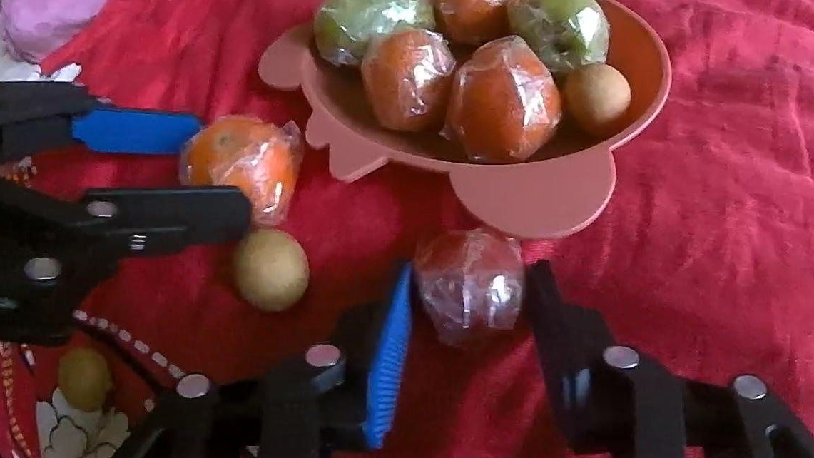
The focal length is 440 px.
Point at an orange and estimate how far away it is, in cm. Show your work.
Pixel: (505, 109)
Edges: (459, 140), (546, 67)
Span in the image = √((546 − 459)² + (140 − 67)²) = 114 px
Physical span ≈ 3.6 cm
Depth = focal length × physical span ÷ span in the image = 440 × 3.6 ÷ 114 = 13.9 cm
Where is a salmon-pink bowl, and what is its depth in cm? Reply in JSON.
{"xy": [548, 195], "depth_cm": 11.9}
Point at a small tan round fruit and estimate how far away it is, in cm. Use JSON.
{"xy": [271, 267], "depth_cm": 11.7}
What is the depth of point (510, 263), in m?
0.108
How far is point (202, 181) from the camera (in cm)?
12.2
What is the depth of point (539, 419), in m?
0.094
